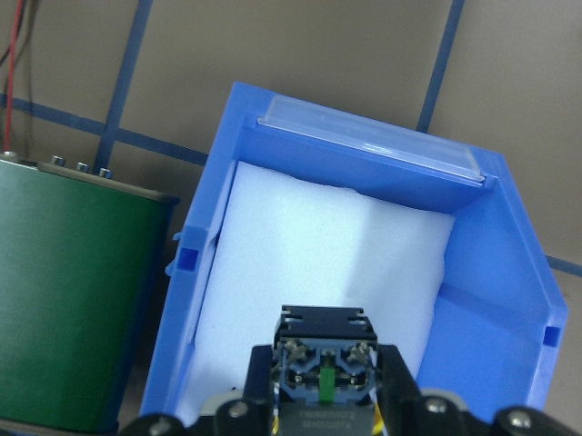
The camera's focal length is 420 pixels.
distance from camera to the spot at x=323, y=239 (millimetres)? 310
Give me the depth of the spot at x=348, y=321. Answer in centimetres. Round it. 17
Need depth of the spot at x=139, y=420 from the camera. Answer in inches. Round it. 4
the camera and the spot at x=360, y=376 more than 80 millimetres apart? Yes.
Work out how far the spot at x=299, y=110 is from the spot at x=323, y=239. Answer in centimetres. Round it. 9
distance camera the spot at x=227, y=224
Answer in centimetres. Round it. 30
